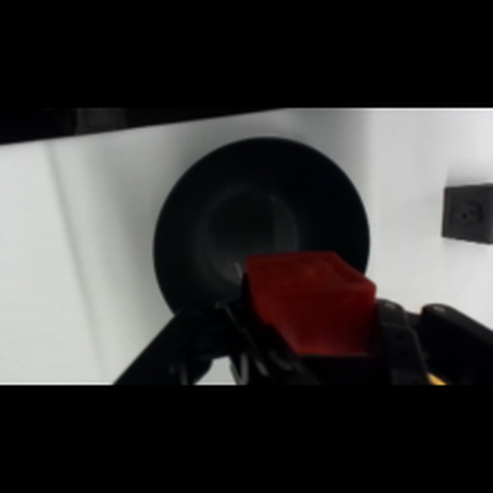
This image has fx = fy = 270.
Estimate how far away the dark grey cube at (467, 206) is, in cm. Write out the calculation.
Actual span ≈ 5.7 cm
Edges: (467, 185), (467, 240)
Apparent span = 240 - 185 = 55 px
Depth = focal length · actual span / apparent span = 270 · 5.7 / 55 = 28.0 cm
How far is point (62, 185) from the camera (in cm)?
24.1
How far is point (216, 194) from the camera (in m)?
0.253
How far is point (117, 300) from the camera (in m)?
0.265
